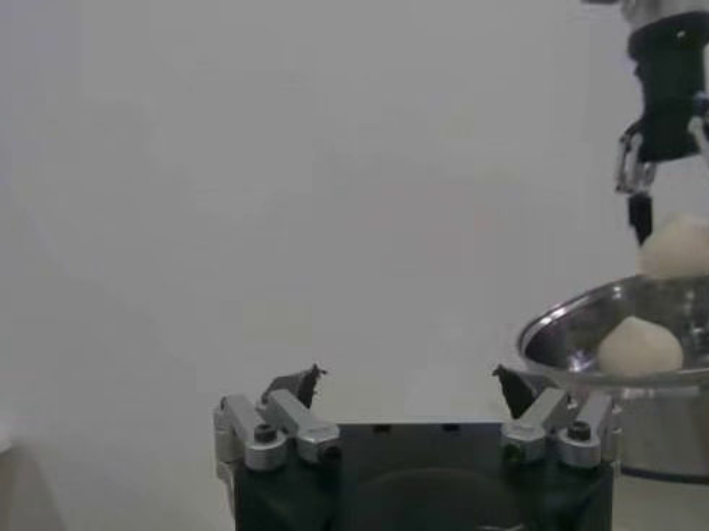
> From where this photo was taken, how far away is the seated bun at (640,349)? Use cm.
approximately 41.5 centimeters
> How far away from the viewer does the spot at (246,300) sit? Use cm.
approximately 66.0 centimeters
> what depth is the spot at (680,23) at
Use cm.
approximately 36.0 centimeters
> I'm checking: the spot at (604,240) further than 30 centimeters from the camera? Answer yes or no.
yes
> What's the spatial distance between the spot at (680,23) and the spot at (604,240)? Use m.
approximately 0.364 meters
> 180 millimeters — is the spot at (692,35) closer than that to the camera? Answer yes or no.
no
